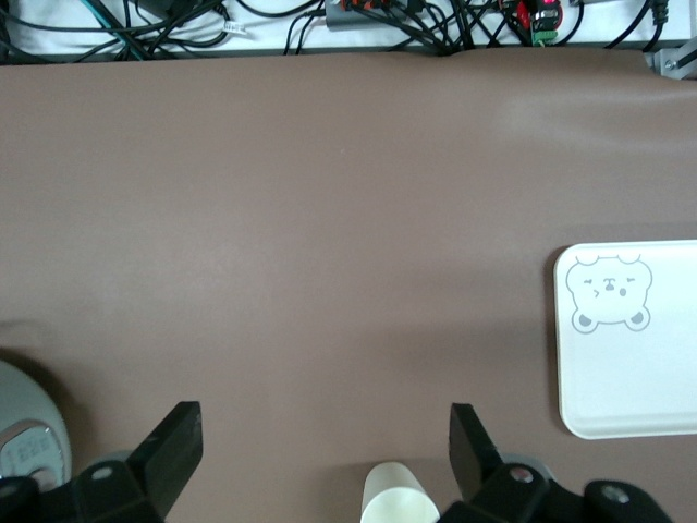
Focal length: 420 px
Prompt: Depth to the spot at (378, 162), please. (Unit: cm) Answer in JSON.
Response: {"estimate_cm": 48.7}

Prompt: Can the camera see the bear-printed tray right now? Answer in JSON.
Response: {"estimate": true}

